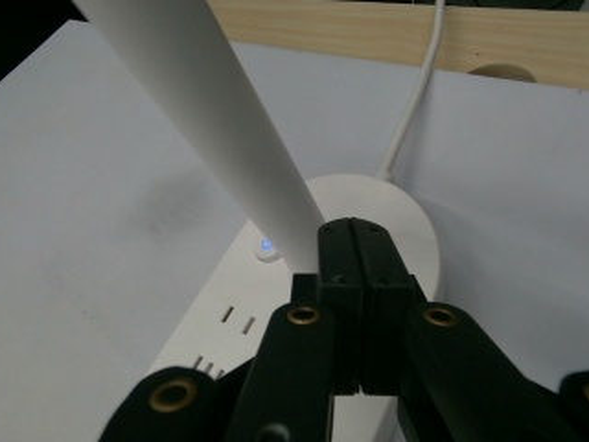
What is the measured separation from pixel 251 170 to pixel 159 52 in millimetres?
38

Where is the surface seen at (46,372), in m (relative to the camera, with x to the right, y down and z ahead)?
(-0.143, 0.088, 0.234)

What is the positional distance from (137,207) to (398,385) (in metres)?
0.247

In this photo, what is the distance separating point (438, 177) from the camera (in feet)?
0.684

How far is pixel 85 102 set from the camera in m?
0.396

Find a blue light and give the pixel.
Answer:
(265, 245)

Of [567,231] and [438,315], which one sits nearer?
[438,315]

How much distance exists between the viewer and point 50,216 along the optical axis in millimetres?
316

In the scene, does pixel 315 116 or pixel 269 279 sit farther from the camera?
pixel 315 116

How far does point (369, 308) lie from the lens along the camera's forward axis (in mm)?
74

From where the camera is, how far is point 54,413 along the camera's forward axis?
0.715ft

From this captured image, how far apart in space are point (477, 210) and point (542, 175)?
1.38 inches

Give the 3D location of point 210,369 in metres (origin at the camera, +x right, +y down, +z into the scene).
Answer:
(-0.034, 0.061, 0.165)

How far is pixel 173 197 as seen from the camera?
0.899 feet

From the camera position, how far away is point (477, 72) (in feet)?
0.863

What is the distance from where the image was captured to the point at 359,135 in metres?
0.243

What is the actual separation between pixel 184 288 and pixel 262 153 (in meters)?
0.144

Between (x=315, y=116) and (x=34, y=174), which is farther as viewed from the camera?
(x=34, y=174)
